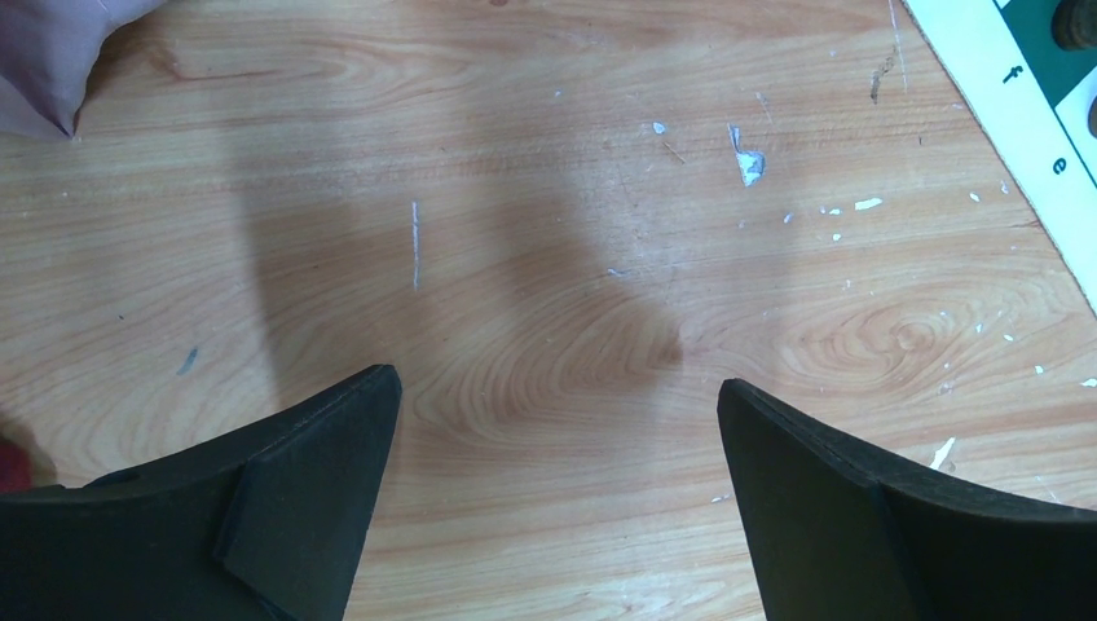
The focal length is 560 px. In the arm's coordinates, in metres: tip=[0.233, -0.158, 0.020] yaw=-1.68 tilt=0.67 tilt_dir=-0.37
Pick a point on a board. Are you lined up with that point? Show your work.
Board: pixel (1026, 83)
Where the gripper would land if lowered straight down: (546, 369)
Offset right in the image ≈ 0.144 m
Offset up in the image ≈ 0.085 m
Image right, in the arm's axes = (cos(yaw), sin(yaw)) = (cos(-1.68), sin(-1.68)) = (-0.109, -0.994)
Image up, in the arm's axes = (-sin(yaw), cos(yaw)) = (0.994, -0.109)
Move = offset right × image right + offset up × image up = 0.144 × (-0.109, -0.994) + 0.085 × (0.994, -0.109) = (0.069, -0.152) m
New position = tip + move = (0.233, -0.158) + (0.069, -0.152) = (0.302, -0.310) m
Distance to move = √(0.069² + (-0.152)²) = 0.167 m
Lined up (within 0.02 m)? 0.167 ≥ 0.02, so no
